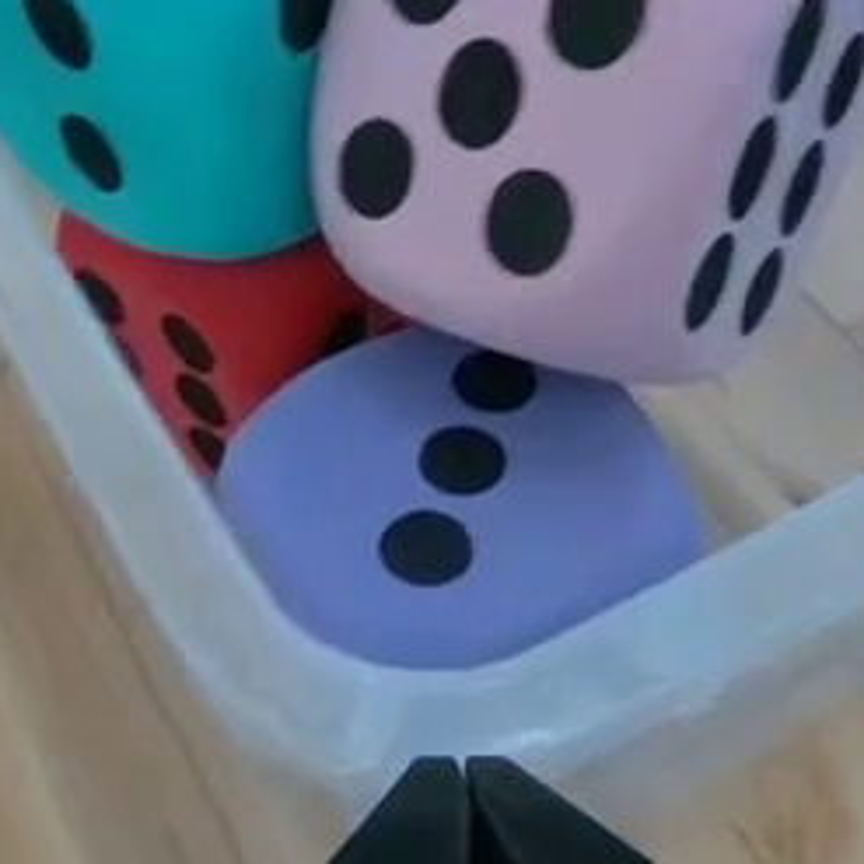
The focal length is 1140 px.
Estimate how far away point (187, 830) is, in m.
0.271
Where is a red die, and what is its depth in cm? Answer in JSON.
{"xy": [225, 323], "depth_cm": 25.3}
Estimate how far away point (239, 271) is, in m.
0.244
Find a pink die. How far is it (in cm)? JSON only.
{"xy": [589, 124], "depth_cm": 18.0}
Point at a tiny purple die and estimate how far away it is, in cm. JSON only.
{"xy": [459, 501], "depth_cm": 21.3}
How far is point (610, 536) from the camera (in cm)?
20.9
